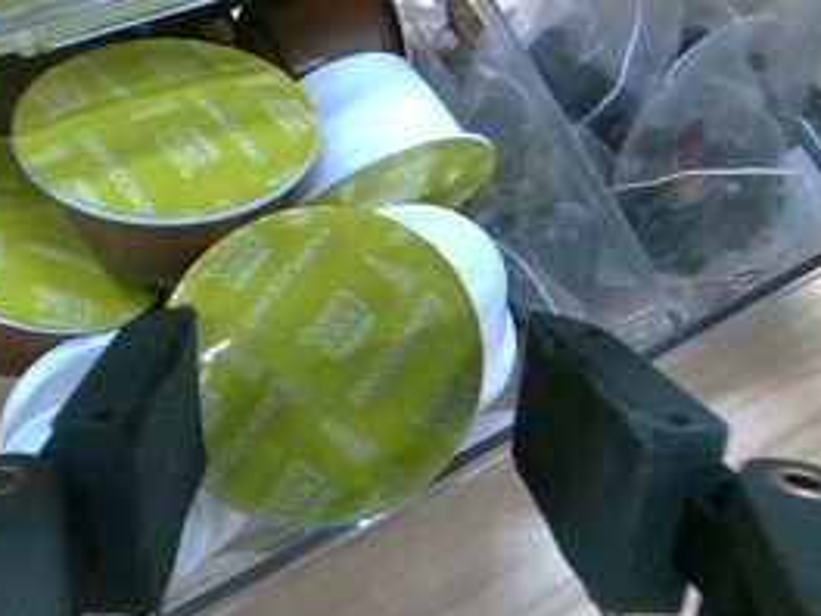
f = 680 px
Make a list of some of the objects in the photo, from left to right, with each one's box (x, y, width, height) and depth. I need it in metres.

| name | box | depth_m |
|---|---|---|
| mesh tea bag | [513, 0, 171, 149] | 0.179 |
| mesh tea bag | [613, 19, 177, 258] | 0.146 |

